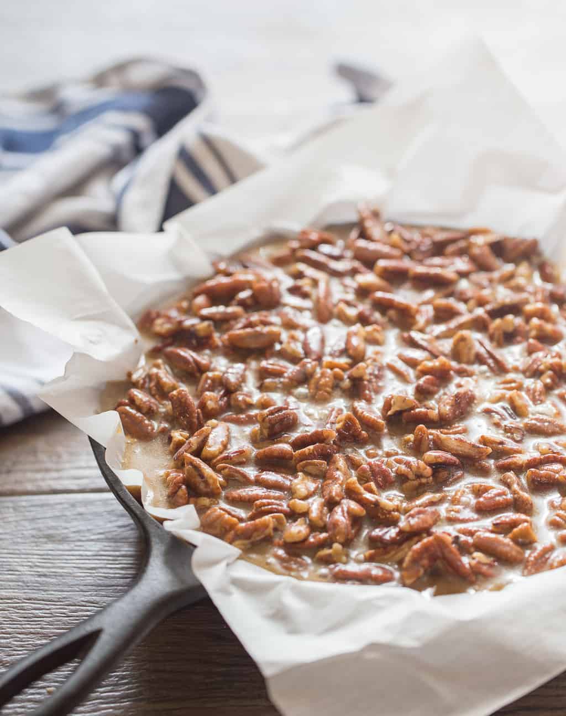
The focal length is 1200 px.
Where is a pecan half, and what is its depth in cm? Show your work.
Location: (362, 573)
Opposite edges: (330, 572), (394, 575)
Size in the image = √((394 - 330)² + (575 - 572)²) = 64 px
True size ≈ 3.1 cm
Distance from the camera = focal length · true size / size in the image = 1200 · 3.1 / 64 = 58.1 cm
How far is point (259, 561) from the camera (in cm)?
59.9
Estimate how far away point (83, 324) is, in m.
0.717
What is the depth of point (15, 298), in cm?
69.2
